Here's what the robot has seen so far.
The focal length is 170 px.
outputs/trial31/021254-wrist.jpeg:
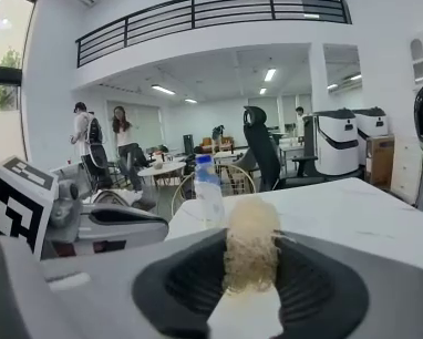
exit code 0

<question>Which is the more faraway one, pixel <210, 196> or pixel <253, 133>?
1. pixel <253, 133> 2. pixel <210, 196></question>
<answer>1</answer>
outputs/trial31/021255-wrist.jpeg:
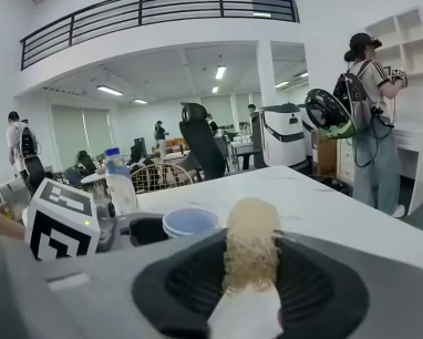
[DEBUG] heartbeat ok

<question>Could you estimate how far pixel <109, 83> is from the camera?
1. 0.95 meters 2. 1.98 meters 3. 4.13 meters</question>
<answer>3</answer>
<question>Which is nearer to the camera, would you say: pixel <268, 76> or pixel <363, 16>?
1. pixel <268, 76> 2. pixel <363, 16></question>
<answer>2</answer>
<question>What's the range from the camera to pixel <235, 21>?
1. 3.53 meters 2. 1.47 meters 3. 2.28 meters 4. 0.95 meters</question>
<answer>3</answer>
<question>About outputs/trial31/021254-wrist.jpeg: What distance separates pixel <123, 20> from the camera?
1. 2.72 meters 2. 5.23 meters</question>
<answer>1</answer>
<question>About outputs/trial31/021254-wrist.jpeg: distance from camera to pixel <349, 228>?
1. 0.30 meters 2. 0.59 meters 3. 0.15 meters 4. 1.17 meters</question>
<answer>1</answer>
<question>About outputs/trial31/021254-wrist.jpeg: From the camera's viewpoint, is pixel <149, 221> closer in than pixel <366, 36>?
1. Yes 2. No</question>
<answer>1</answer>
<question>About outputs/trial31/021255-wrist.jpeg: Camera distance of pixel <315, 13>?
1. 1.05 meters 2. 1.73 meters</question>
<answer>2</answer>
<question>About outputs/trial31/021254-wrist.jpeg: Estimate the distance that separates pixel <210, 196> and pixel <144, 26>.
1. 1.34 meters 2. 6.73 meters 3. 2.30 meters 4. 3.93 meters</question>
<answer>4</answer>
